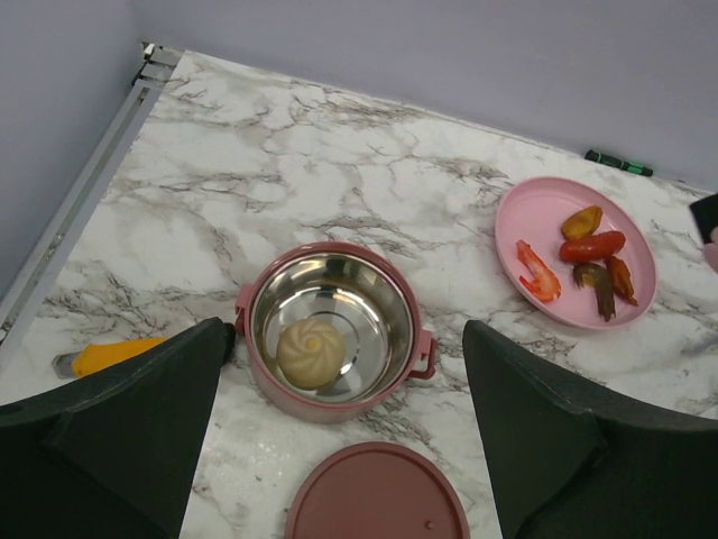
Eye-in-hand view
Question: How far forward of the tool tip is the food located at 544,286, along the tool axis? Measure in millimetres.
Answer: 214

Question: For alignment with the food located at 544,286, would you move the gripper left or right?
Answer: right

